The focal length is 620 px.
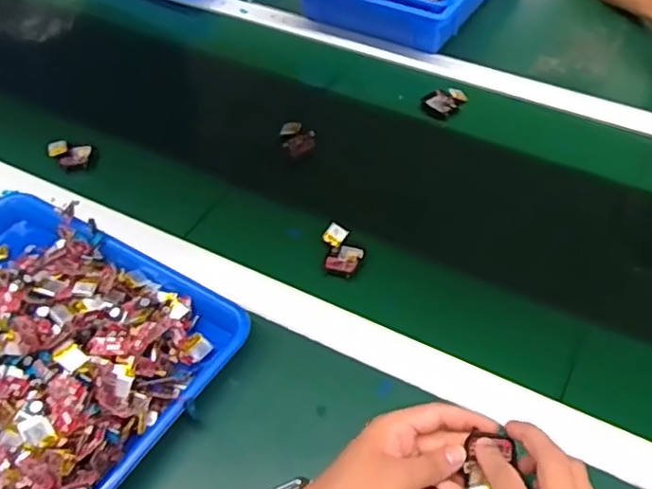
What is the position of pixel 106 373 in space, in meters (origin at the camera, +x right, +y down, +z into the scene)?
(-0.171, 0.104, 0.505)

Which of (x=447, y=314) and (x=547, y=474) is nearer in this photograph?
(x=547, y=474)

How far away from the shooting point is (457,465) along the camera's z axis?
1.384 feet

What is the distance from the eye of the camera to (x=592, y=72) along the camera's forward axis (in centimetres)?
79.7

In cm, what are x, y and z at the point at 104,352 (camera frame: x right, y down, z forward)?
(-17.5, 8.8, 51.5)

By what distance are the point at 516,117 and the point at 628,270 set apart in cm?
35.5

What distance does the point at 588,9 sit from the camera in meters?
0.896

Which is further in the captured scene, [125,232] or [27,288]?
[125,232]

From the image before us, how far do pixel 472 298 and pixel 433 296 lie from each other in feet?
0.146

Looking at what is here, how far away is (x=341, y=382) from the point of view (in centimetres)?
53.9

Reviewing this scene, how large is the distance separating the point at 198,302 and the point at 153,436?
130 mm

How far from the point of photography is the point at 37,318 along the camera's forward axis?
20.95 inches

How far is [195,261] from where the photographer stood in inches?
25.16

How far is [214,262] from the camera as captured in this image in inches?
25.65

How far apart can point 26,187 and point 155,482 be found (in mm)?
419

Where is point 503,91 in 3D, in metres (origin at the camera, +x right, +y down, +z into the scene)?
(0.230, -0.194, 0.775)

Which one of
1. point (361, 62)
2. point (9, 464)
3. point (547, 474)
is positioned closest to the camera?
point (547, 474)

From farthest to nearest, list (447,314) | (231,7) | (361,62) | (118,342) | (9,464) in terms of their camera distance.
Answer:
(231,7)
(361,62)
(447,314)
(118,342)
(9,464)

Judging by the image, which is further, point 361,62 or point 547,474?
point 361,62

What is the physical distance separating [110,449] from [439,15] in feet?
2.088

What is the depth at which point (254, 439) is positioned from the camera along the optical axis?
0.510m

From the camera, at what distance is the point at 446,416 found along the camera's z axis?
17.16 inches

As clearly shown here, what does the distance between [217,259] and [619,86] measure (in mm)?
575
